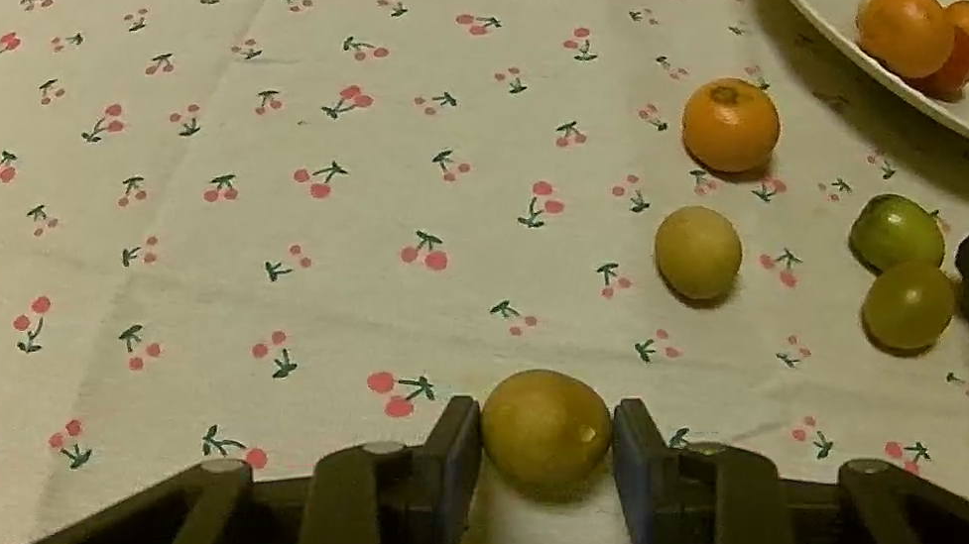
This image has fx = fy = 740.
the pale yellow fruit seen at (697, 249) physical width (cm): 2.6
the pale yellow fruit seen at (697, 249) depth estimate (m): 0.211
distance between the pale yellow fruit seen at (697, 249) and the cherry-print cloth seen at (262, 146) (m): 0.142
